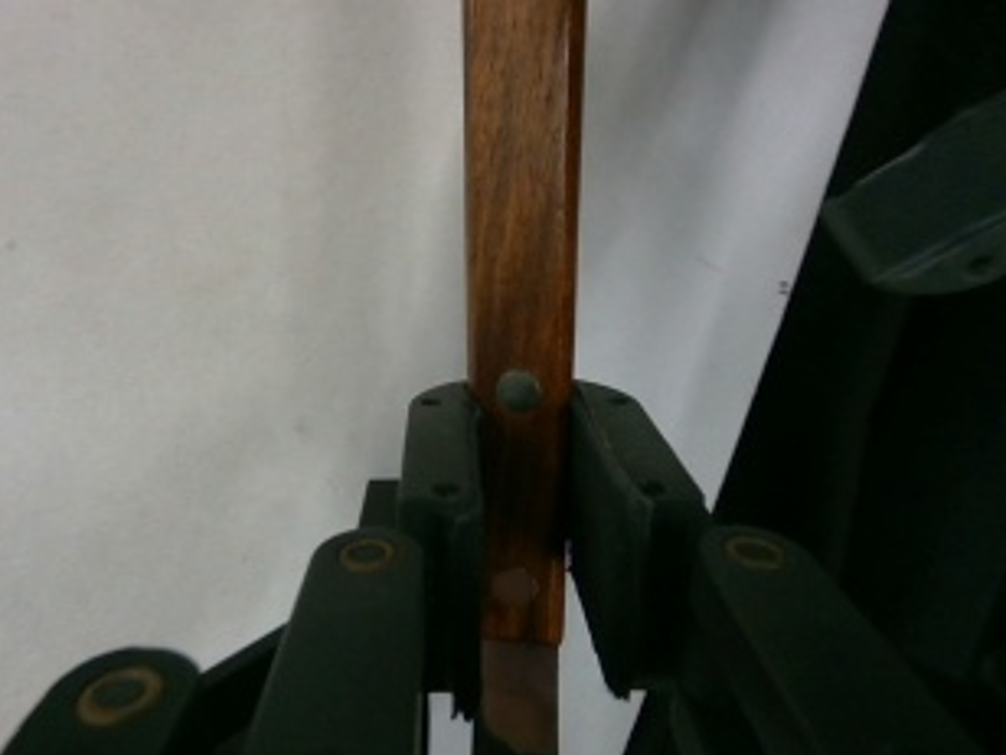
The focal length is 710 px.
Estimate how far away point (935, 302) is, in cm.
20.6
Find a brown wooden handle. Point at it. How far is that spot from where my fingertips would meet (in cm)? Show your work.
Where the fingertips would meet: at (520, 440), depth ≈ 11.4 cm
Brown wooden handle: at (543, 142), depth ≈ 8.2 cm
Ahead = object depth − fingertip depth = 8.2 − 11.4 = -3.2 cm
Right of the fingertips ≈ 0.0 cm
Down from the fingertips ≈ -3.7 cm
Distance = √(ahead² + right² + down²) = √((-3.2)² + 0.0² + (-3.7)²) = 4.9 cm
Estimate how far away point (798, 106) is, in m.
0.153
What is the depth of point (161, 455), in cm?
12.5
